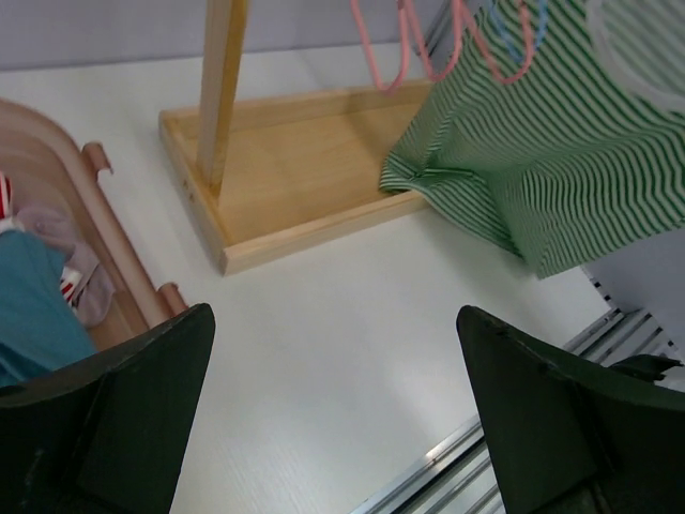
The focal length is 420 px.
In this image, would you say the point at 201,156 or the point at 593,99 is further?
the point at 201,156

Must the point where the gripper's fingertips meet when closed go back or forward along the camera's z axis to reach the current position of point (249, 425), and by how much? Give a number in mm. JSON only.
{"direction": "forward", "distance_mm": 312}

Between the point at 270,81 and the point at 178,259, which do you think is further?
the point at 270,81

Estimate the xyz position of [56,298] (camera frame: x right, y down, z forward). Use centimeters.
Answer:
(-24.9, 3.2, 35.8)

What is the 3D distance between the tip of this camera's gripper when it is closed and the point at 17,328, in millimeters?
311

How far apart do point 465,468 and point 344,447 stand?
0.164m

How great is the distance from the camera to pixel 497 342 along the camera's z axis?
0.115m

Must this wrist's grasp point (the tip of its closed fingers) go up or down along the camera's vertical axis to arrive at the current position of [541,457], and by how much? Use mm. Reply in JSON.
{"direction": "down", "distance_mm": 24}

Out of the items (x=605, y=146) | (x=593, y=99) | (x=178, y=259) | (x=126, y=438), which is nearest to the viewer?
(x=126, y=438)

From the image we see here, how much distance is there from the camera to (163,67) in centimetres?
65.9

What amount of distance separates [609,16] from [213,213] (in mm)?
456

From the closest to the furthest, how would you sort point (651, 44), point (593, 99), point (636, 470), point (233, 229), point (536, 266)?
point (636, 470) → point (651, 44) → point (593, 99) → point (233, 229) → point (536, 266)

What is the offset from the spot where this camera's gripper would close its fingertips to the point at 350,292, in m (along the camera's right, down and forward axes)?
(0.011, 0.025, 0.436)

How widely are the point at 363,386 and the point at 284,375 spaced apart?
10.3 centimetres

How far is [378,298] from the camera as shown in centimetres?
59.7

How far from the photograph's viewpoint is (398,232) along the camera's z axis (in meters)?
0.667

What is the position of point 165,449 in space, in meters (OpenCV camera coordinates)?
(-0.046, 0.049, 0.107)

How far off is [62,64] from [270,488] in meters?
0.639

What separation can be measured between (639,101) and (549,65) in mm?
93

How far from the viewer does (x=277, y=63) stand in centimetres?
75.7

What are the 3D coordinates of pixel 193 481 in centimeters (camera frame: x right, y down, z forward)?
(-15.3, 22.3, 41.9)

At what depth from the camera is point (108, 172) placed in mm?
545

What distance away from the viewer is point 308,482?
455mm

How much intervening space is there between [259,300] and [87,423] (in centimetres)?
46.4

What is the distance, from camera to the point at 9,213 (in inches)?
16.66

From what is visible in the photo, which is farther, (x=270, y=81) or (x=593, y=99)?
(x=270, y=81)

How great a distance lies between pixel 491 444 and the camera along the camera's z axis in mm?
119
